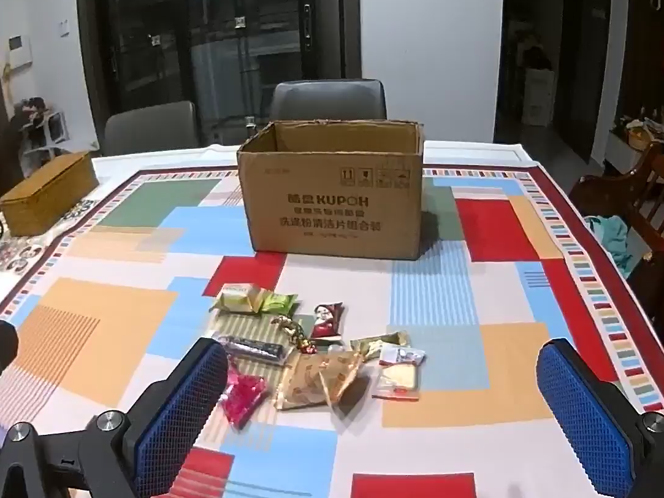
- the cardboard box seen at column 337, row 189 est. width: 22.8 centimetres.
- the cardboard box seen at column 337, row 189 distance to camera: 45.0 centimetres.
